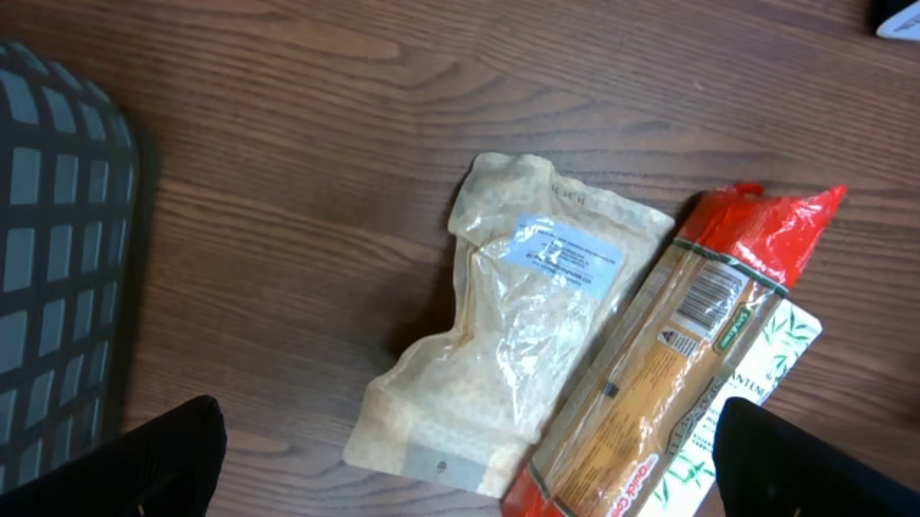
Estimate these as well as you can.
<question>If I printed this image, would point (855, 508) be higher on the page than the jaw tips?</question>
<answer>No.</answer>
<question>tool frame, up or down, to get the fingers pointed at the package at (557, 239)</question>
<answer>You'd move down.</answer>
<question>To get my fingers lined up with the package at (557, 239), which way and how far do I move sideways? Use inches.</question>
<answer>Around 2.3 in right.</answer>
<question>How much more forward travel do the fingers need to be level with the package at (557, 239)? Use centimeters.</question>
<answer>About 18.9 cm, forward only.</answer>
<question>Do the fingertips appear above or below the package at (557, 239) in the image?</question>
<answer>In the image, the fingertips are below the package at (557, 239).</answer>
